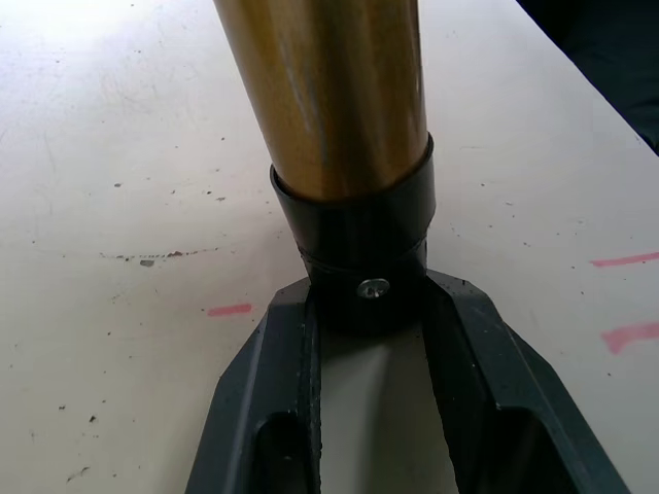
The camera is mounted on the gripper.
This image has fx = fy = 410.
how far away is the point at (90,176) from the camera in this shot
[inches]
5.7 in
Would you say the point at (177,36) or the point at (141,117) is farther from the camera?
The point at (177,36)
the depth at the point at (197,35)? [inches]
7.9 in
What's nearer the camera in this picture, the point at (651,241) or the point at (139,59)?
The point at (651,241)
